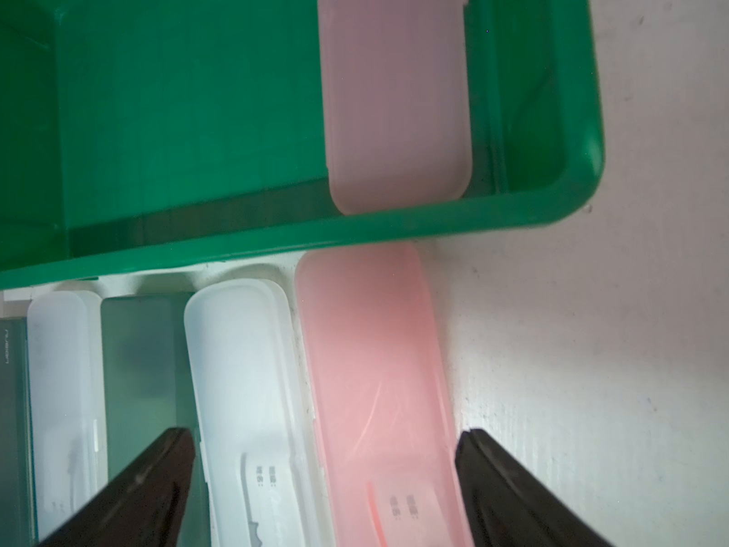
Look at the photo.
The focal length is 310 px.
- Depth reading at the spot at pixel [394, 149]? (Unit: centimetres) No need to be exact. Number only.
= 17
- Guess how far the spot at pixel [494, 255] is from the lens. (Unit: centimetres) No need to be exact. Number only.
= 18
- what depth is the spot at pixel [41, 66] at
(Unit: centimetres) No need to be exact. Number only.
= 24
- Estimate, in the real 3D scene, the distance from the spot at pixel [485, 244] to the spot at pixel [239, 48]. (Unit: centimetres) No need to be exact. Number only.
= 21
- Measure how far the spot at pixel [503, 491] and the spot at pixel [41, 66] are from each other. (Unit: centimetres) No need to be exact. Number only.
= 41
